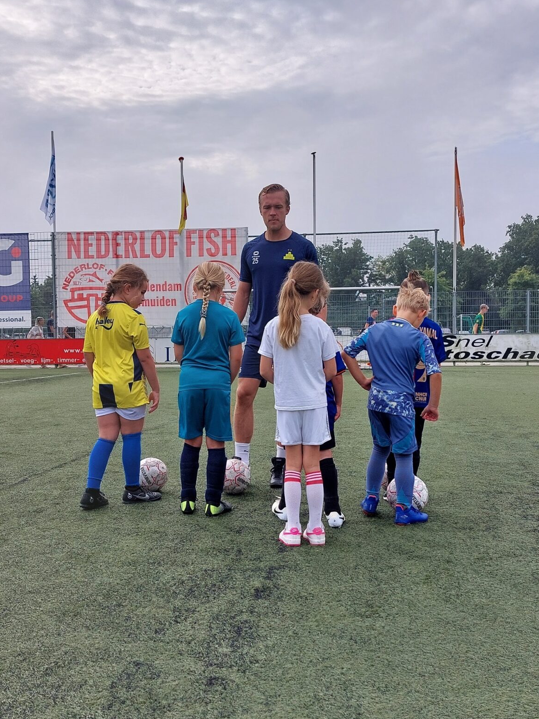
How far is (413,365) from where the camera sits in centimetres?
412

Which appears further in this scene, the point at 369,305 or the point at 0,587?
the point at 369,305

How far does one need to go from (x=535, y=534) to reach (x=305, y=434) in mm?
1480

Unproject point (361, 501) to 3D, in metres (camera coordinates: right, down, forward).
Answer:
(0.65, 1.00, 4.57)

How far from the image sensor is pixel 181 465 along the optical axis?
4225mm

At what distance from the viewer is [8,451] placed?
6592mm

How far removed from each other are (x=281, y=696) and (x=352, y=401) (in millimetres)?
9266

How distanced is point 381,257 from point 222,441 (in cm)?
1837

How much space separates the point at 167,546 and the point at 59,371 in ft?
56.8

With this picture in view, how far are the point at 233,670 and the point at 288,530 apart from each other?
4.71 feet

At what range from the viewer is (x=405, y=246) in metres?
21.2

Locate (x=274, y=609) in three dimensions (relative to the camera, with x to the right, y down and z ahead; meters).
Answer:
(0.02, 1.06, 2.74)

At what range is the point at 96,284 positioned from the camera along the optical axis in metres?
21.7

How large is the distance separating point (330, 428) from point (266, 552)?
110 centimetres

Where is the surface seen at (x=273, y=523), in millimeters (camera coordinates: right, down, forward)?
(27, 1028, 4061)

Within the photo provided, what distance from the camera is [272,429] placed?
797 cm

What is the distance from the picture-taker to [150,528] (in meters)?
3.95

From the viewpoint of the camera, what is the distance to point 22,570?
323 centimetres

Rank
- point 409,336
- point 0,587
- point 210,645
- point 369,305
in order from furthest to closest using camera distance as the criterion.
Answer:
point 369,305 > point 409,336 > point 0,587 > point 210,645

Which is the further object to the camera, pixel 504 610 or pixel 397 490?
pixel 397 490

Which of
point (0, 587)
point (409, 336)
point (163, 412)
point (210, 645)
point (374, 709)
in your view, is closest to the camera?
point (374, 709)

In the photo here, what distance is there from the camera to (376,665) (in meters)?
2.25

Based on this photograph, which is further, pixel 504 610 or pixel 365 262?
pixel 365 262
